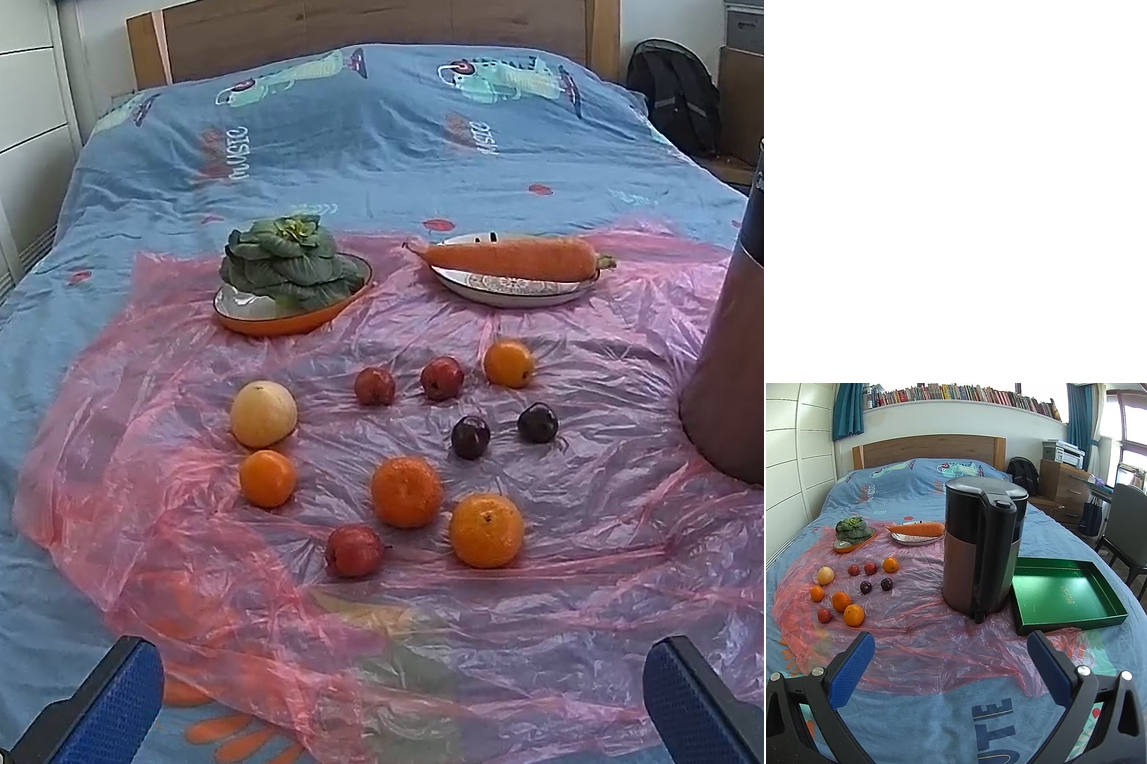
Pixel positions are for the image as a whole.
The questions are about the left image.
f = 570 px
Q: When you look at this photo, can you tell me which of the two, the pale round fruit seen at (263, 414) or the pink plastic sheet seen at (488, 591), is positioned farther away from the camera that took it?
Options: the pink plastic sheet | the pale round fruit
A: the pale round fruit
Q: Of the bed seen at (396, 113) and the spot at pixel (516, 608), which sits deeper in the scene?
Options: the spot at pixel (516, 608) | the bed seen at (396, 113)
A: the bed seen at (396, 113)
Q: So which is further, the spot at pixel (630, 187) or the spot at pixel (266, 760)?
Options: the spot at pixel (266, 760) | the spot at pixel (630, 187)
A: the spot at pixel (630, 187)
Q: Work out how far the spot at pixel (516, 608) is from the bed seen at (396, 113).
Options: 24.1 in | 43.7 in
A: 43.7 in
